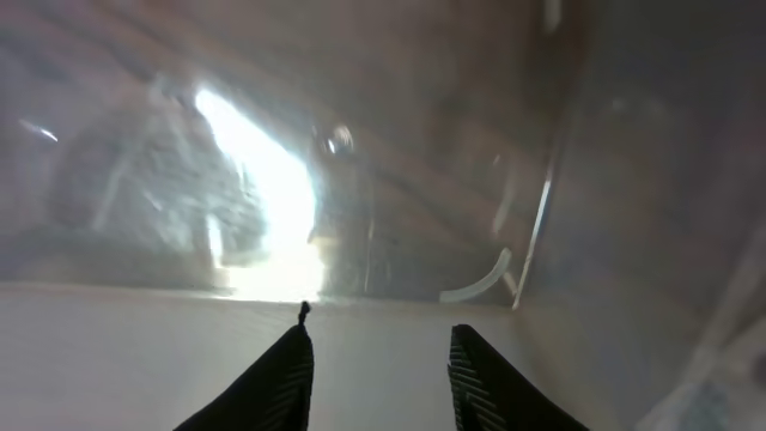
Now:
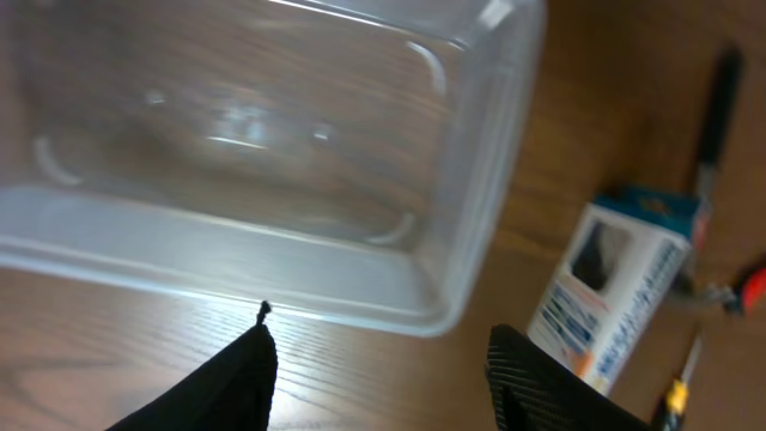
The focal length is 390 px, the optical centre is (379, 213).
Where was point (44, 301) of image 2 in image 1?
out of view
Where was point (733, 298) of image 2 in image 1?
out of view
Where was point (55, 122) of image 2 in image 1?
out of view
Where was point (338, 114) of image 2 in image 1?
[400, 65]
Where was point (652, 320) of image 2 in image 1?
out of view
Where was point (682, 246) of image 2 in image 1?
out of view
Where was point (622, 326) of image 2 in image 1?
out of view
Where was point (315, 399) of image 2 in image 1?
out of view
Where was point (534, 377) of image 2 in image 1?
on the gripper
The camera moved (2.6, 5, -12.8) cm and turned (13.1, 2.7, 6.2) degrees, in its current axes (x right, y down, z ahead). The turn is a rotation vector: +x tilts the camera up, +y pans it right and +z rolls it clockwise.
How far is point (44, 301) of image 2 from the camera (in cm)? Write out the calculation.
In image 1: out of view, so can't triangulate
Estimated depth ≈ 29.9 cm
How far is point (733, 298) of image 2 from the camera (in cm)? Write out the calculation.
In image 1: out of view, so can't triangulate
Estimated depth ≈ 31.6 cm
